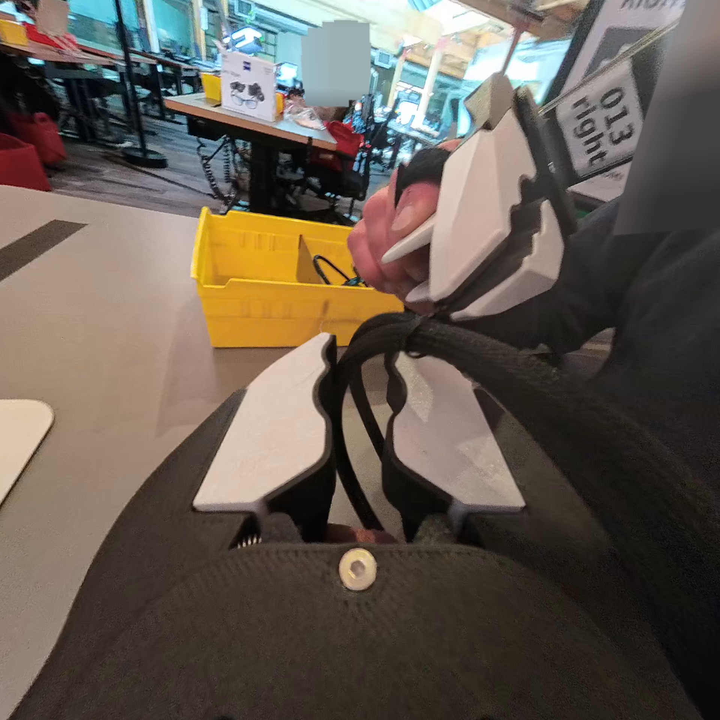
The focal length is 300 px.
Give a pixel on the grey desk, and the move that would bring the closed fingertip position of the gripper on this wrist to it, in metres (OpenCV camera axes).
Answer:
(97,311), offset (-0.329, -0.050, 0.236)

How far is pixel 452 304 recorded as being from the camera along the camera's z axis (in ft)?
0.26

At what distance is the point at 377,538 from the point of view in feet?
0.78

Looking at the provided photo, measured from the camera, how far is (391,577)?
48 millimetres

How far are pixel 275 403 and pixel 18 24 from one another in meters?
3.53

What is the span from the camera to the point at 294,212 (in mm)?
2673

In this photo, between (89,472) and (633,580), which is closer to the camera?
(633,580)

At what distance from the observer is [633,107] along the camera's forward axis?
0.14 m

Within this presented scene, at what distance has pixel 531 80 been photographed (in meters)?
4.85

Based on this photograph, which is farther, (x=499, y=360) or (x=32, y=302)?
(x=32, y=302)

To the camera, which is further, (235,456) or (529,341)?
(529,341)

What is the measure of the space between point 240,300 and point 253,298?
1.3 cm

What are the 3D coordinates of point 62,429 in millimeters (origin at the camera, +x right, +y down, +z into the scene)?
(-260, 61, 264)

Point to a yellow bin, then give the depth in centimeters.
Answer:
(272, 296), 33.8 centimeters

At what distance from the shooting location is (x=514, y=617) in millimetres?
44

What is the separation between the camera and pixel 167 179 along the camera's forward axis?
285.7 centimetres

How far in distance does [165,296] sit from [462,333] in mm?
480

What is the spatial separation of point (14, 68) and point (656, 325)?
378.1cm

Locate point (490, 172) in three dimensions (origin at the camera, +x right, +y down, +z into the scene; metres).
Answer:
(0.039, -0.056, 0.090)
